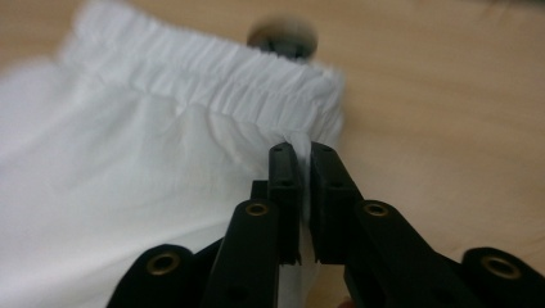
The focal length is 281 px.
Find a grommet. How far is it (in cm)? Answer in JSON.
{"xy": [283, 34], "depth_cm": 20.6}
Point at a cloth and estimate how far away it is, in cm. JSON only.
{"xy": [130, 159], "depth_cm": 14.2}
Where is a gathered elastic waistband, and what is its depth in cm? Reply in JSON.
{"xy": [212, 71], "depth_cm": 16.4}
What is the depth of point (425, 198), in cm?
15.2
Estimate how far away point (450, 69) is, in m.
0.188
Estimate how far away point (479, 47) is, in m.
0.195
